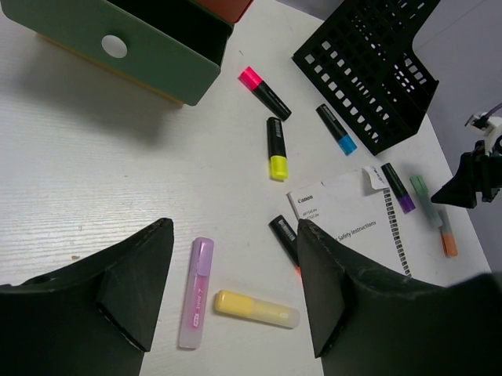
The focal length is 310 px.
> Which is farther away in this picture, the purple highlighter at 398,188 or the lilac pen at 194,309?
Looks like the purple highlighter.
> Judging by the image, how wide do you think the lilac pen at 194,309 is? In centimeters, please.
Looks like 2.2 centimeters.
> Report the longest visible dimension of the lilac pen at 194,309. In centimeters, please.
About 11.5 centimeters.
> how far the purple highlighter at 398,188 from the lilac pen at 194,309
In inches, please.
That's roughly 18.7 inches.
